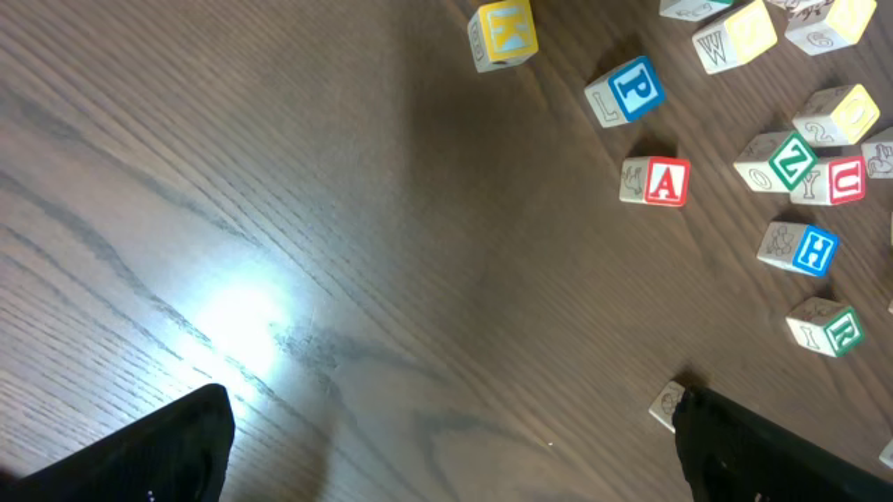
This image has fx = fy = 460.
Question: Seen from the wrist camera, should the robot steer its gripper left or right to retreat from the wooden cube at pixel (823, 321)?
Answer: left

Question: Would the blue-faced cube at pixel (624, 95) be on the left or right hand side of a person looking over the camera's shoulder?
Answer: right

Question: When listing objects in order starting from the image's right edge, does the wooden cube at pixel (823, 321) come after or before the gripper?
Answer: before

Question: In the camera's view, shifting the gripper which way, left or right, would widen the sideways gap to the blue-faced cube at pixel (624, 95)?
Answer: left

